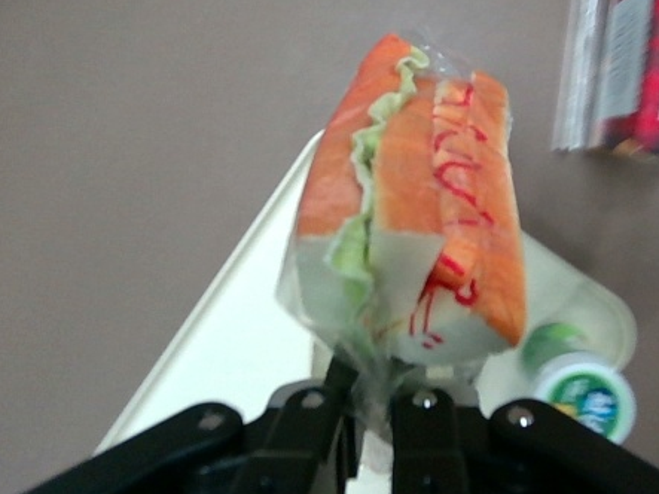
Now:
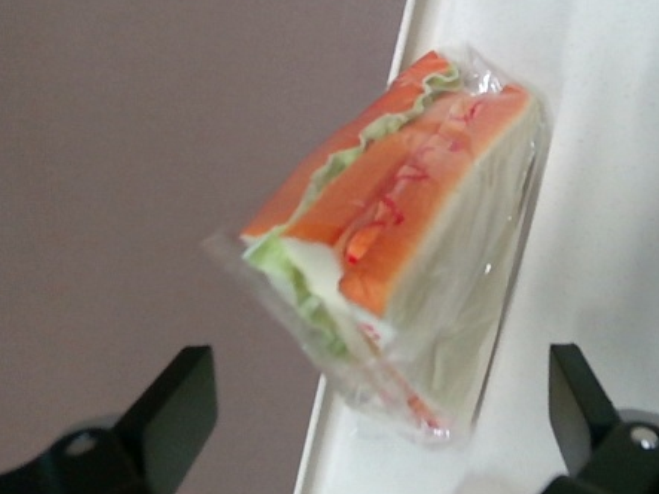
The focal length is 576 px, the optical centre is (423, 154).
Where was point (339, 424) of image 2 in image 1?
[146, 409]
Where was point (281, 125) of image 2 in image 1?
[178, 228]
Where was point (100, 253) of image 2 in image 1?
[23, 260]
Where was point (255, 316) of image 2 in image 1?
[117, 330]
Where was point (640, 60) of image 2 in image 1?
hidden
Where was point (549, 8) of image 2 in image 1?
hidden
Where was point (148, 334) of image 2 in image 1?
[36, 321]
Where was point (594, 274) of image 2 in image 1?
[316, 362]
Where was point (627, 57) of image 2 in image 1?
hidden
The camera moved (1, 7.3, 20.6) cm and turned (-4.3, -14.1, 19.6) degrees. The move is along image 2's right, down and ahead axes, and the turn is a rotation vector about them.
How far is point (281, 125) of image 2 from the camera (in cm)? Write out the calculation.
Match in image 1: (178, 228)
Lens distortion: small
Without the rotation = (178, 228) rotated by (4.3, 14.1, -19.6) degrees = (360, 231)
Parallax in y = 231 - 125 = 106 px
Pixels from centre = 231 - 154 = 77 px
Depth = (focal length * move down - pixels from centre * move ahead) / parallax = (576 * 7.3 - 77 * 20.6) / 106 = (4204.8 - 1586.2) / 106 = 2618.6 / 106 = 24.7 cm
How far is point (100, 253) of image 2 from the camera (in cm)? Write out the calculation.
Match in image 1: (23, 260)
Lens distortion: small
Without the rotation = (23, 260) rotated by (4.3, 14.1, -19.6) degrees = (250, 296)
Parallax in x = 250 - 100 = 150 px
Pixels from centre = 250 - 423 = -173 px
Depth = (focal length * move right - pixels from centre * move ahead) / parallax = (576 * 1 - (-173) * 20.6) / 150 = (576 - (-3563.8)) / 150 = 4139.8 / 150 = 27.6 cm
